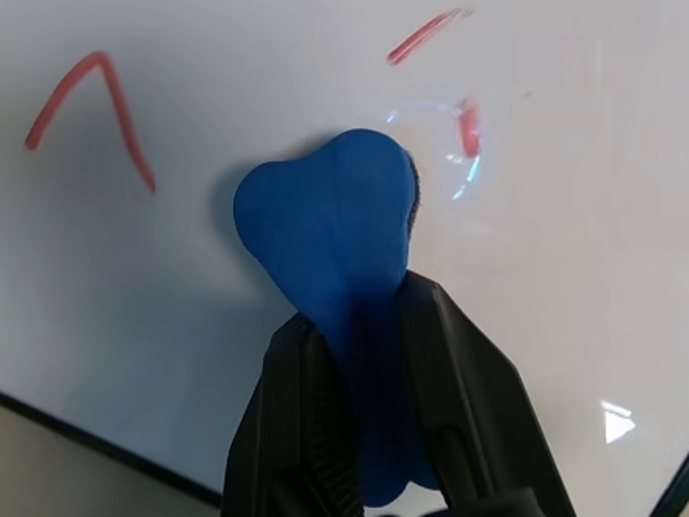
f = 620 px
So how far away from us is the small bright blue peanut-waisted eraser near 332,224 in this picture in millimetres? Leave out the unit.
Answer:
117
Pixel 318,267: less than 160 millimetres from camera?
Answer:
Yes.
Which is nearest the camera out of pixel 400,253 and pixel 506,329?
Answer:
pixel 400,253
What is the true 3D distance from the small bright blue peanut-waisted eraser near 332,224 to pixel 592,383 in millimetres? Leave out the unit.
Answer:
77
